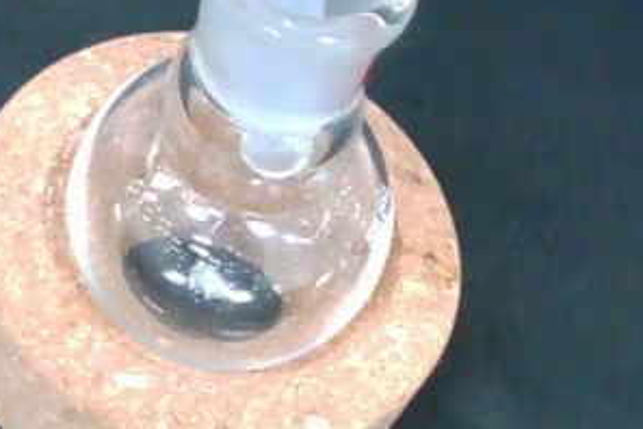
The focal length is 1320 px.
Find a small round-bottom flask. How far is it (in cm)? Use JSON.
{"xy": [230, 193], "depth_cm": 18.9}
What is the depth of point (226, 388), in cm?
19.4
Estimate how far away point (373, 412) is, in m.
0.200
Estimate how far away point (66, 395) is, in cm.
18.6
